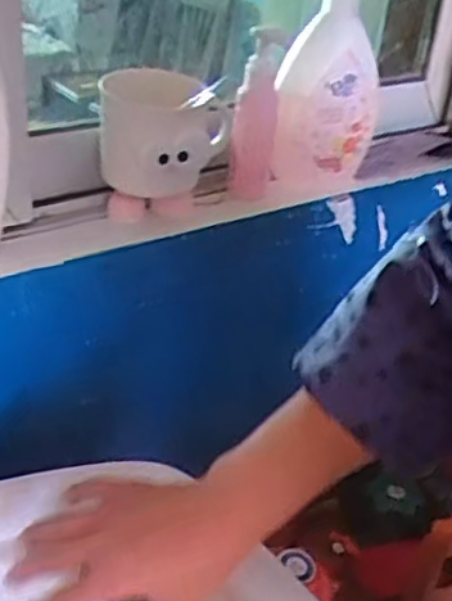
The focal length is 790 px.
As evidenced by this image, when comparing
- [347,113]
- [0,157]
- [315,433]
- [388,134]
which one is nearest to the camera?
[315,433]

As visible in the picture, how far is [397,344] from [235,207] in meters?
0.346

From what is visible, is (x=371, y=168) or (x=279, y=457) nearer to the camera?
(x=279, y=457)

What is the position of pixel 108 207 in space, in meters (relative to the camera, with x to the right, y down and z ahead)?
(-0.100, -0.078, 0.681)

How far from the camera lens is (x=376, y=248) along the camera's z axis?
84.5 centimetres

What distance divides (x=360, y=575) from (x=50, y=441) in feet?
1.025

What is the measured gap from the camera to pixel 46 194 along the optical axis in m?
0.686

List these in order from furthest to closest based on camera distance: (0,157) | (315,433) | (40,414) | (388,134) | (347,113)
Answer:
1. (388,134)
2. (347,113)
3. (40,414)
4. (0,157)
5. (315,433)

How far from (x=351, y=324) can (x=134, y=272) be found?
0.271 metres

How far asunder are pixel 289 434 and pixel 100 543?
130 mm

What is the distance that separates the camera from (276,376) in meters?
0.804

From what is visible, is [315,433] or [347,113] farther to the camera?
[347,113]

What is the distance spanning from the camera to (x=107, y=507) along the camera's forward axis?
0.484m

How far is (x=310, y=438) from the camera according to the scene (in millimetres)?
441

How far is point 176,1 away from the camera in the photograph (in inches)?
110.35

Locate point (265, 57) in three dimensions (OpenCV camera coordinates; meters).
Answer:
(0.034, -0.210, 0.707)

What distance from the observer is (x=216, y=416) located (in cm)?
78.0

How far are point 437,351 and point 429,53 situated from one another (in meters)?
0.610

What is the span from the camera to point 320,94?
751mm

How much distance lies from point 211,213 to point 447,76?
14.94 inches

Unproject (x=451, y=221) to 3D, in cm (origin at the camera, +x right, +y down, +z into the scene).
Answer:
(11.4, -3.9, 40.7)

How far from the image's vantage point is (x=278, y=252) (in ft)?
2.479

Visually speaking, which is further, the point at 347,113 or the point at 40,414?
the point at 347,113
